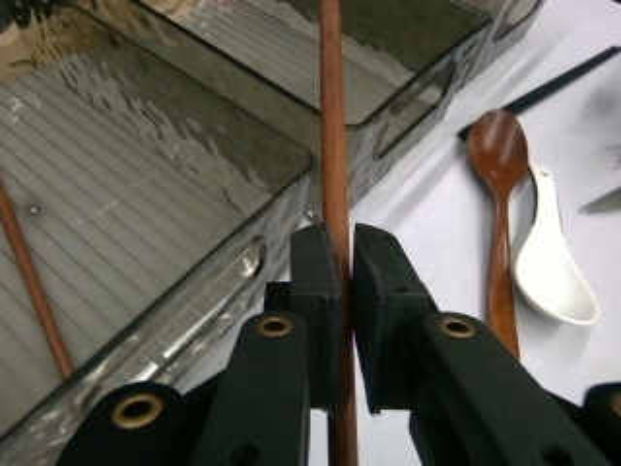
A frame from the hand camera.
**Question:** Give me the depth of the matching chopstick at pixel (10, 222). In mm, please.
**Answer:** 217 mm from the camera.

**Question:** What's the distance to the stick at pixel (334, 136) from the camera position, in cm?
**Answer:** Its depth is about 13 cm.

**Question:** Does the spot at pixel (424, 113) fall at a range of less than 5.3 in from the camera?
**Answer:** no

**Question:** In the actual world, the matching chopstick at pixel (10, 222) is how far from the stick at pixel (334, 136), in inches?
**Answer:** Somewhere around 7 in.

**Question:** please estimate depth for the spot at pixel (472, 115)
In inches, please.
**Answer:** Its depth is about 13 in.

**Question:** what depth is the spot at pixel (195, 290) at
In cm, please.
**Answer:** Somewhere near 14 cm.

